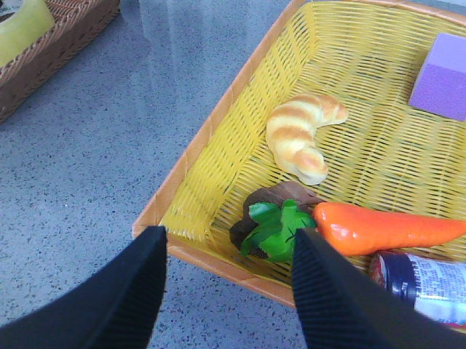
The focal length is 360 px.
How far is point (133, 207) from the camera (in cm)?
33.6
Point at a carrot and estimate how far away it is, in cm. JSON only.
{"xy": [357, 230], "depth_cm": 26.4}
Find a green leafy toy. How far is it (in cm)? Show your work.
Pixel: (272, 236)
Edges: (273, 261), (286, 200)
Size in the image = sqrt((286 - 273)^2 + (261 - 200)^2) = 62 px
Physical size: about 4.6 cm
Depth = focal length * physical size / size in the image = 360 * 4.6 / 62 = 26.7 cm
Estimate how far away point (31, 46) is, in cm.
38.9
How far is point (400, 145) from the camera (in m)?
0.38
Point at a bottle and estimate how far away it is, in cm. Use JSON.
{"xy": [431, 285], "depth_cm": 23.9}
